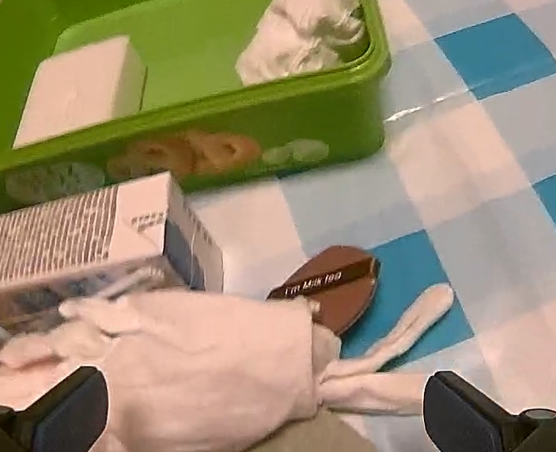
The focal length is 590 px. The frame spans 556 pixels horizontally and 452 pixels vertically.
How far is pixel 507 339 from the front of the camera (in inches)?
8.85

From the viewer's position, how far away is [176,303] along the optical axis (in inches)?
7.68

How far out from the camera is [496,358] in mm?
222

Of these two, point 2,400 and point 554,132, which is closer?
point 2,400

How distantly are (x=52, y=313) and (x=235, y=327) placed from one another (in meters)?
0.108

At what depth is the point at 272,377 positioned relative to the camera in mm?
183

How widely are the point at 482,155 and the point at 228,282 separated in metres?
0.136

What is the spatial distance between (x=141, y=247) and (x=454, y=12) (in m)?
0.236

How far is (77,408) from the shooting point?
11.2 centimetres

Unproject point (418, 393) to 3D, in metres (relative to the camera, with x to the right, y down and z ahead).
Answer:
(0.053, 0.062, 0.211)

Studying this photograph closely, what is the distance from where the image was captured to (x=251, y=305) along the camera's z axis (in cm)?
19.4

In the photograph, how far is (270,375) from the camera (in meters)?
0.183

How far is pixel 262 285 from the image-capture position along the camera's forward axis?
0.270 metres

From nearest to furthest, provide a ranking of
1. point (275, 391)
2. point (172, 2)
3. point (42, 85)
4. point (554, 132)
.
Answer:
point (275, 391) < point (554, 132) < point (42, 85) < point (172, 2)

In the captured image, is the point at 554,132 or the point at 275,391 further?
the point at 554,132

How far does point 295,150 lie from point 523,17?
0.165 meters

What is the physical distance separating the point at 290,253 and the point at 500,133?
120 mm

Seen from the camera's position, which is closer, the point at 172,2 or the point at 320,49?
the point at 320,49

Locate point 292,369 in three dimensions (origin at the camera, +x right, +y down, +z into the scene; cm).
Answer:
(0.5, 4.6, 18.5)

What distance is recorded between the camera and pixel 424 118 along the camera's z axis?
0.964 ft

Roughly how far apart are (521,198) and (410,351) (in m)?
0.089

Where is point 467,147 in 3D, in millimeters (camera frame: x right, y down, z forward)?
(93, -39, 277)

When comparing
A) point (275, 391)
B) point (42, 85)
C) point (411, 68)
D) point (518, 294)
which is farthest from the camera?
point (42, 85)
